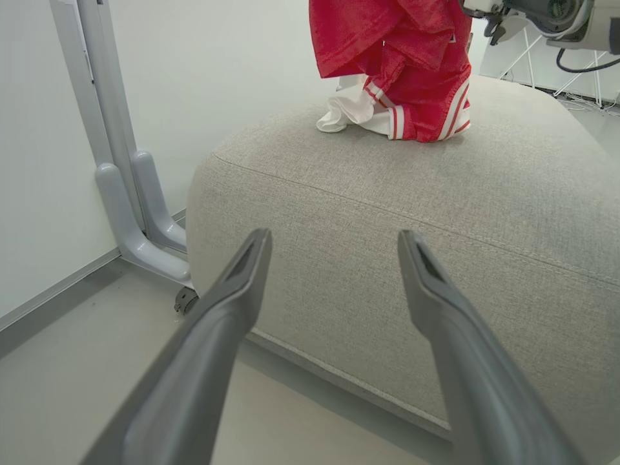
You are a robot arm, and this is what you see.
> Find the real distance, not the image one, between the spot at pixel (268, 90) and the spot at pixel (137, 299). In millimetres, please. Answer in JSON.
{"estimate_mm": 585}
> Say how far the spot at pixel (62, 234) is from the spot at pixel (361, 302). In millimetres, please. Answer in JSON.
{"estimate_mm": 460}
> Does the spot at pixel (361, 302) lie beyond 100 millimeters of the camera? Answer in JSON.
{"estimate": true}
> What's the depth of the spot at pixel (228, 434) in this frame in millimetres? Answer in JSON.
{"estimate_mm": 404}
